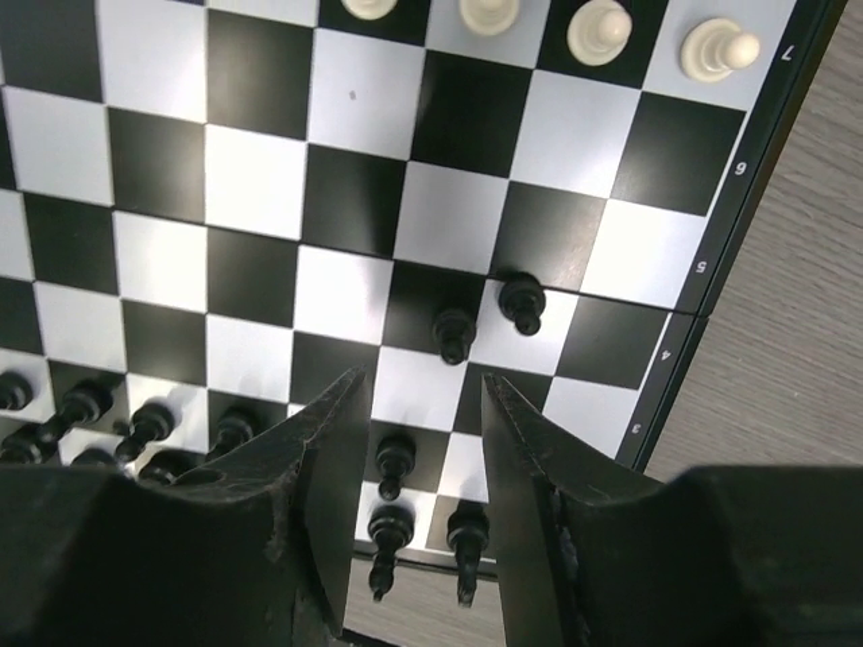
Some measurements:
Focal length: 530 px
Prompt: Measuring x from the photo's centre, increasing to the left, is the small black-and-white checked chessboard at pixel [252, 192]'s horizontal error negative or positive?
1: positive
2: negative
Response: 1

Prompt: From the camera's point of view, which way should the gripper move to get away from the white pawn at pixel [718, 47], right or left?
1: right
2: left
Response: 2

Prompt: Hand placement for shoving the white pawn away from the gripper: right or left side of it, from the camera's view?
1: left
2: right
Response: 1

